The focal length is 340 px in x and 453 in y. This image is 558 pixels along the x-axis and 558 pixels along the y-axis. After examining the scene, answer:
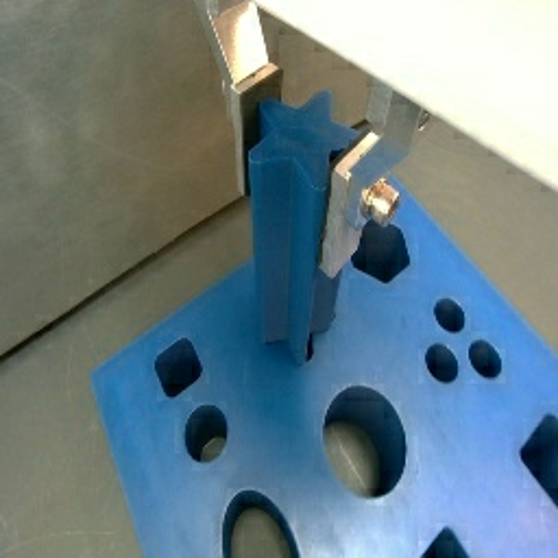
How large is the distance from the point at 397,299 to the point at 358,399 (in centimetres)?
5.4

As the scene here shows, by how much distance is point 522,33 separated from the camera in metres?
0.063

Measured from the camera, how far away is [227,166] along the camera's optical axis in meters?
0.306

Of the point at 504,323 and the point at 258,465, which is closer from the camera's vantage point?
the point at 258,465

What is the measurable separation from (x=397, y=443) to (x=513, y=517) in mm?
57

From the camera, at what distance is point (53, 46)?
236 millimetres

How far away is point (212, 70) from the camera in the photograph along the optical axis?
28.7cm

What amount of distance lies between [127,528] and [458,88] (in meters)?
0.234

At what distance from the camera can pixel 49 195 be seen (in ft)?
0.809

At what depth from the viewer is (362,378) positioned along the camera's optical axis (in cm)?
19.4

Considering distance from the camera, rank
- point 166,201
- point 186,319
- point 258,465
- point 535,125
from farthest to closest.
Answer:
1. point 166,201
2. point 186,319
3. point 258,465
4. point 535,125

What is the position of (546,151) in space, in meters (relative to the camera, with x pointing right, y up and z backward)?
(0.049, 0.018, -0.061)

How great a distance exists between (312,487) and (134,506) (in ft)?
0.288

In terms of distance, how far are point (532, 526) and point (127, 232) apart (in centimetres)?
29.2

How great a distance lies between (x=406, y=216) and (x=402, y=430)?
0.117 metres

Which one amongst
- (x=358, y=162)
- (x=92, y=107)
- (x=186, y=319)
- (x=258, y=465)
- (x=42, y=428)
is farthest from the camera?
(x=92, y=107)

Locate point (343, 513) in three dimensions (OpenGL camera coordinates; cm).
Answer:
(3.5, -8.5, -16.5)

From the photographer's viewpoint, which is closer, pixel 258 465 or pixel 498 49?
pixel 498 49

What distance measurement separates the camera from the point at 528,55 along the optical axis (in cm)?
6.2

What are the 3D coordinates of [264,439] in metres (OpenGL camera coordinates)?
(-0.004, -0.062, -0.180)

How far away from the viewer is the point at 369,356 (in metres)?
0.200

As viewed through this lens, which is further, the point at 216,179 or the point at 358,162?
the point at 216,179

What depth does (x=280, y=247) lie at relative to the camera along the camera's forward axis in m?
0.144
